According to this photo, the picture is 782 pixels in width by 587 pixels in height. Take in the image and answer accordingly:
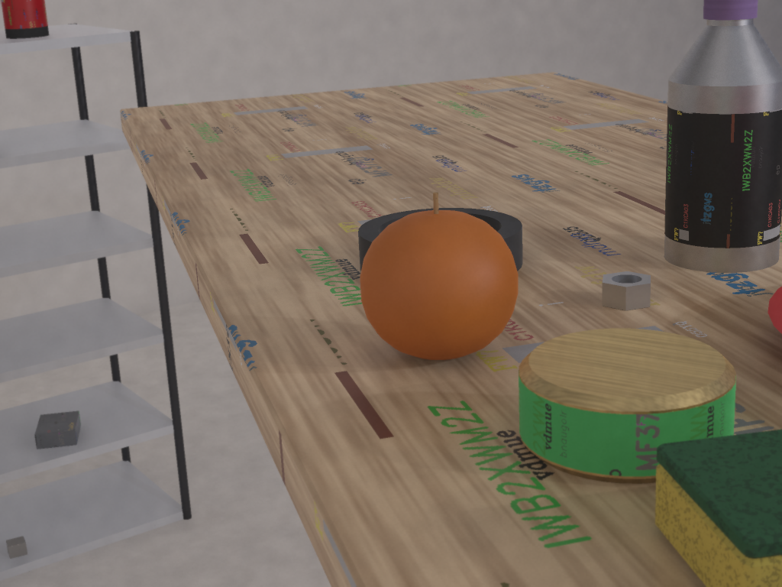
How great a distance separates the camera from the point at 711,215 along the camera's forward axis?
27.16 inches

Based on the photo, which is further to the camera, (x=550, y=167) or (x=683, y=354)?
(x=550, y=167)

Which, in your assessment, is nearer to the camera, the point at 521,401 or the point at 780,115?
the point at 521,401

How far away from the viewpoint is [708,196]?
688mm

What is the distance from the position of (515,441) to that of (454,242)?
106mm

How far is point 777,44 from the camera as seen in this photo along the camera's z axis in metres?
4.573

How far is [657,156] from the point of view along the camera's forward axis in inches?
40.63

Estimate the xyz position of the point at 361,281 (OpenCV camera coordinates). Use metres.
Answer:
(-0.014, -0.006, 0.573)

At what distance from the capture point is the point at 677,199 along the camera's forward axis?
0.704 meters

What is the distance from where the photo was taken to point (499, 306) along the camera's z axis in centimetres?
55.6

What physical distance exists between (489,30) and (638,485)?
3443mm

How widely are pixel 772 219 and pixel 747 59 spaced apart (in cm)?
9.5

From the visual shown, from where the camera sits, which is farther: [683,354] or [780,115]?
[780,115]

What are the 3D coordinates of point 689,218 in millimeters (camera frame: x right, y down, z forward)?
(175, -44, 699)

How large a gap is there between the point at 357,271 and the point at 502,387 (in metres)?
0.212

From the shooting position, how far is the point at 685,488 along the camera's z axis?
38.1 cm

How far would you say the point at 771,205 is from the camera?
692 millimetres

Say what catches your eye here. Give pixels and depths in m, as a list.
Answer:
- can (621,400): 0.437 m
